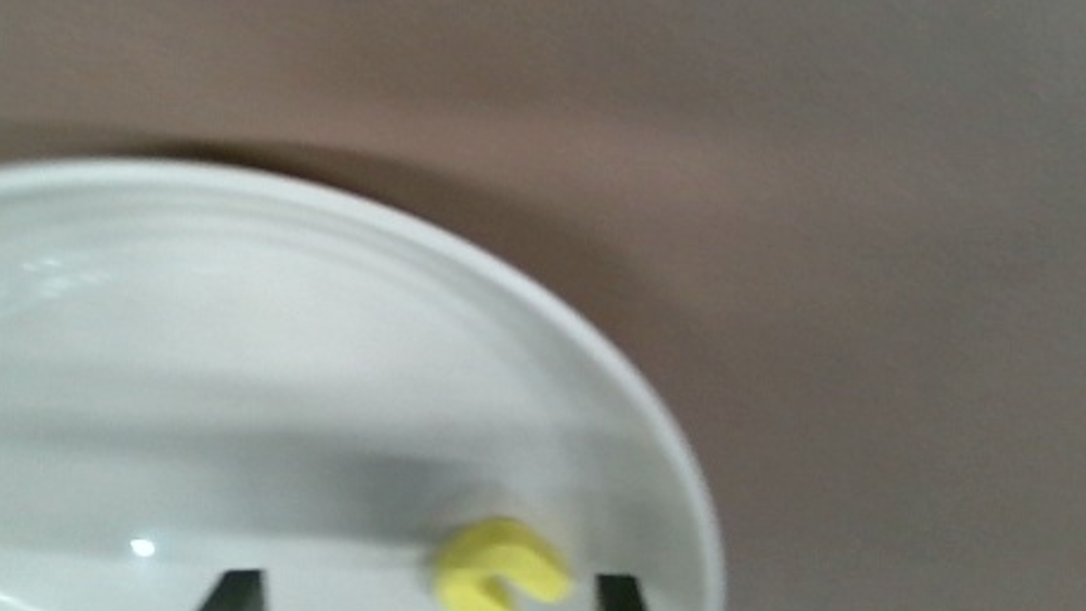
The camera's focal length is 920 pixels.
The true width of the small yellow letter is 2.6 cm.
